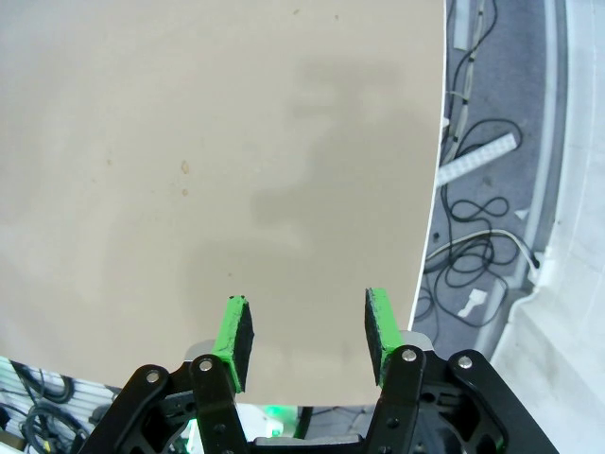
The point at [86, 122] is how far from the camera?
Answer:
About 10.3 in.
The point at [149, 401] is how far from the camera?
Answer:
About 3.3 in.
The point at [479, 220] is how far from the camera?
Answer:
About 48.8 in.
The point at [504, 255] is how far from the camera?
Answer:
About 50.9 in.
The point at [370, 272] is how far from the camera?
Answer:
About 12.7 in.
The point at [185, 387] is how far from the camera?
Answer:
About 3.7 in.
